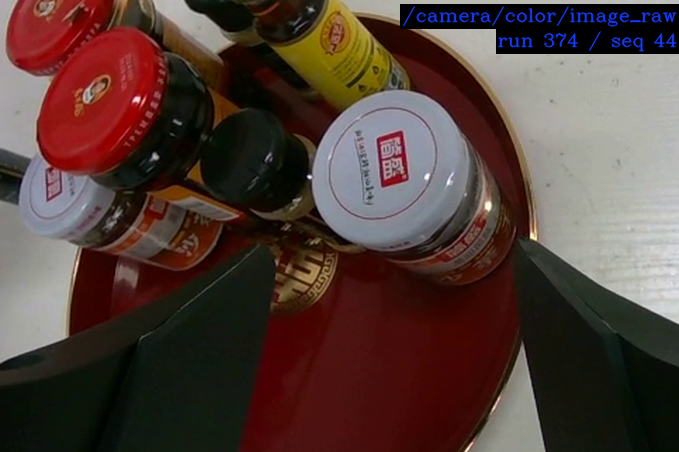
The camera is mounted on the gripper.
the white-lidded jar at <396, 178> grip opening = 5.8 cm
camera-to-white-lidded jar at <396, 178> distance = 20.1 cm
